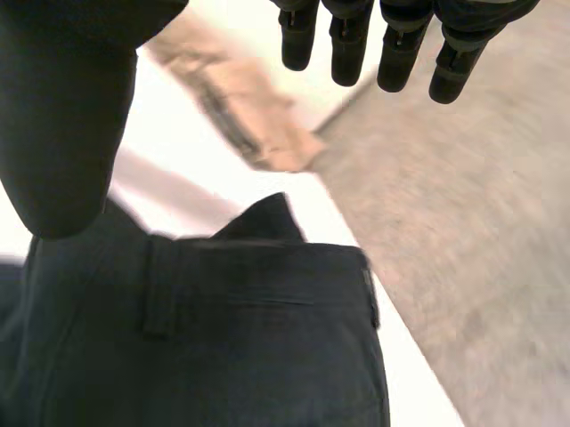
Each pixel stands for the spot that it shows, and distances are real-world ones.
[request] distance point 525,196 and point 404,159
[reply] 9.6 inches.
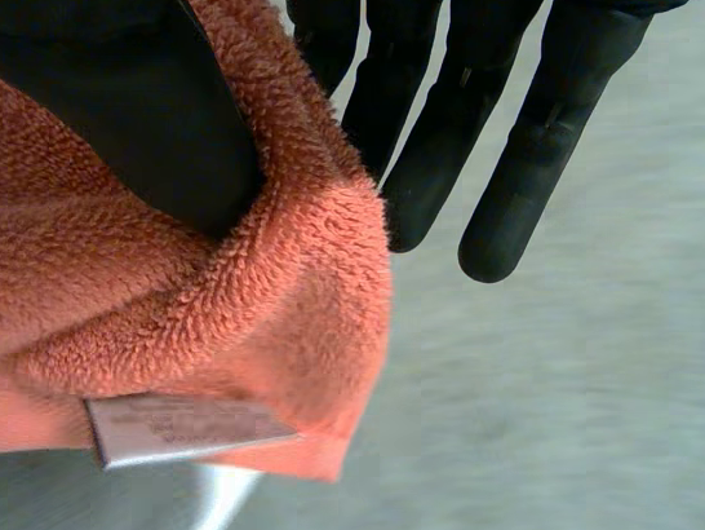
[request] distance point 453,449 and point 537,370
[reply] 5.6 inches.
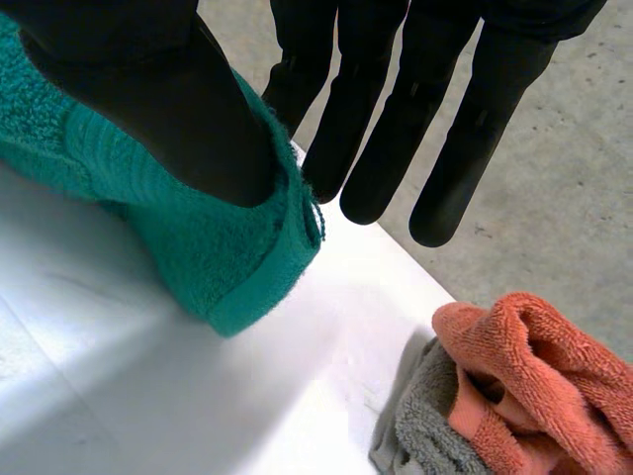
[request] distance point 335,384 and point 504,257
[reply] 16.8 inches.
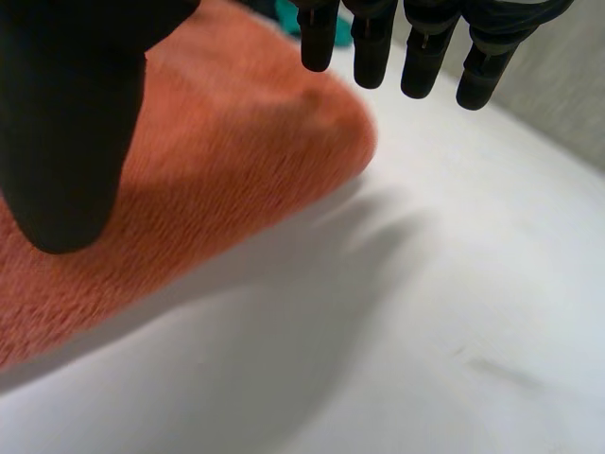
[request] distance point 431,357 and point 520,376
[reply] 1.9 inches.
